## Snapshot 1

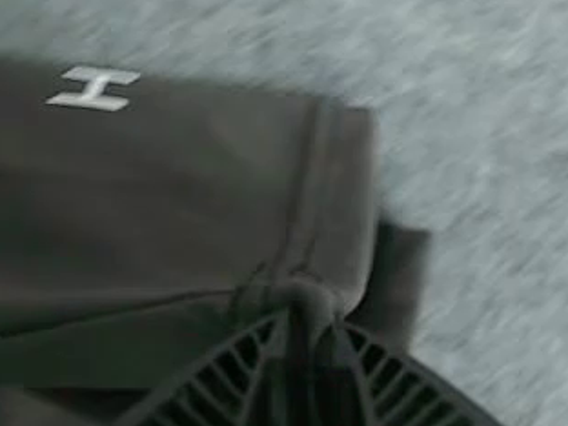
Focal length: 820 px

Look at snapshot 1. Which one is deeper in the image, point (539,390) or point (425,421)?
point (539,390)
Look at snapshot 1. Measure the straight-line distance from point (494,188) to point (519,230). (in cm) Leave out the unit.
1.5
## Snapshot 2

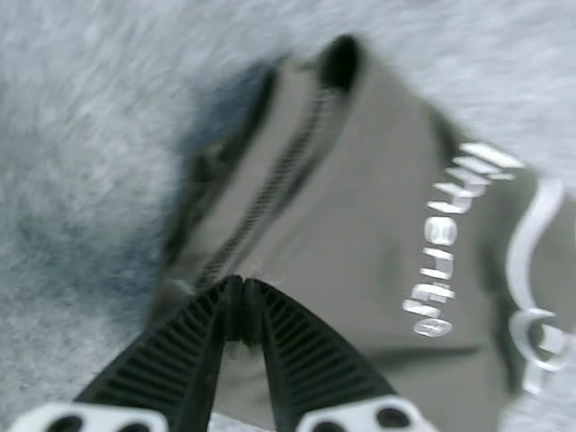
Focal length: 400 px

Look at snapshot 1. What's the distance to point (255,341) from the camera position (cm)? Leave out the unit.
12.1
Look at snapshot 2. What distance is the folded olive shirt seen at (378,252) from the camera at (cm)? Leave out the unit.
18.9
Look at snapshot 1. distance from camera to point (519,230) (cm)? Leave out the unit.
24.3
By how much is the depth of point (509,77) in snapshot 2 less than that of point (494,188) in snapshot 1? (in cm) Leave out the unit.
5.0
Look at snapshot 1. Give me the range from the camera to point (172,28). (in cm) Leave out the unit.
26.1
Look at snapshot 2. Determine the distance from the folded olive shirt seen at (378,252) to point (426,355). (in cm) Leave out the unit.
5.8
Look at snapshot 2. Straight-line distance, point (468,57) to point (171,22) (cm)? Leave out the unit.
13.5
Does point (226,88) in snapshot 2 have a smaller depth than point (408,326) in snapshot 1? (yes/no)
yes
